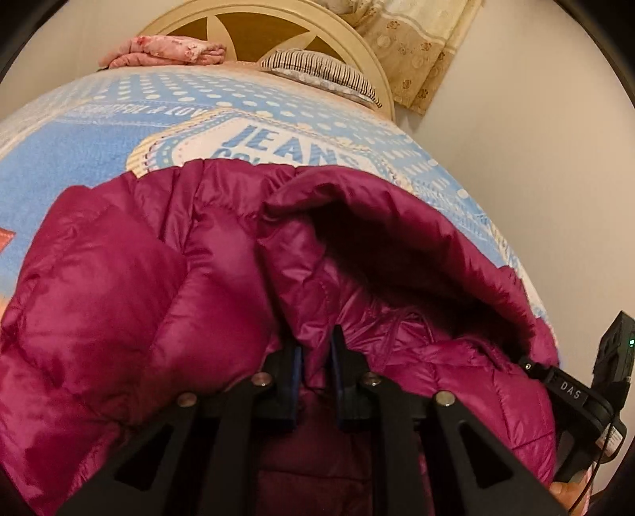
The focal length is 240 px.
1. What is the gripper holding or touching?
A magenta puffer jacket
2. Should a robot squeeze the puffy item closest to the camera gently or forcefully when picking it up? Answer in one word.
Gently
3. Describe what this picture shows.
A black gripper is at a shiny magenta puffer jacket in front of a bed with a blue patterned cover, a cream headboard, a striped pillow and folded pink fabric.
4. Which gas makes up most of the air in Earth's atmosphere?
Nitrogen
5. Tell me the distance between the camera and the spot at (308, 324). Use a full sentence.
Along the camera's viewing axis, the spot at (308, 324) is 10.3cm out.
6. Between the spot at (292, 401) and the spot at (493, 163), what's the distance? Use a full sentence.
The segment joining the spot at (292, 401) and the spot at (493, 163) has a length of 175.1cm.
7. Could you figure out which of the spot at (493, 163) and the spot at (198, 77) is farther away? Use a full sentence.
Of the spot at (493, 163) and the spot at (198, 77), the more remote from the camera is the spot at (493, 163).
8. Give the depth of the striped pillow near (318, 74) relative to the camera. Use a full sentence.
From where the picture was taken, the striped pillow near (318, 74) is about 86.0cm away.
